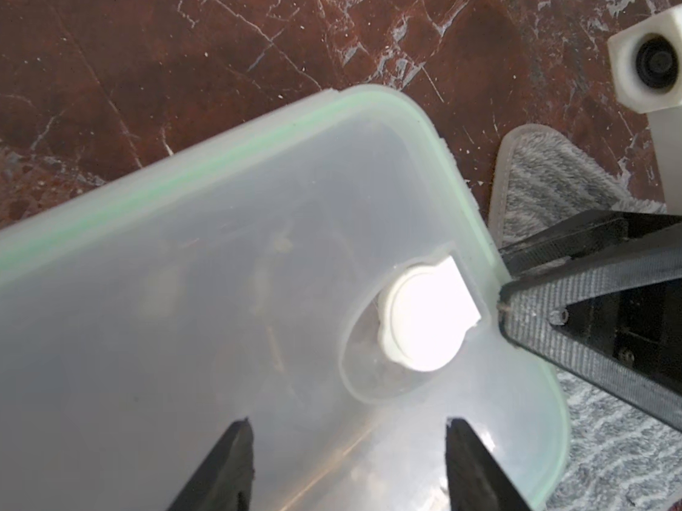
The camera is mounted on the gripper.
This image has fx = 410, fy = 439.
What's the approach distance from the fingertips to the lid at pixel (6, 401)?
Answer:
About 35 mm.
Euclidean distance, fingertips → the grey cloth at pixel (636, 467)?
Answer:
About 235 mm.
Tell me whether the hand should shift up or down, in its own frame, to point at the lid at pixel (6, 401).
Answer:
Down.
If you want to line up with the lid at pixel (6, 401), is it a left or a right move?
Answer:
Left.
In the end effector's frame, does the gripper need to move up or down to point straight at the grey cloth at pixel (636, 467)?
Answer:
Down.
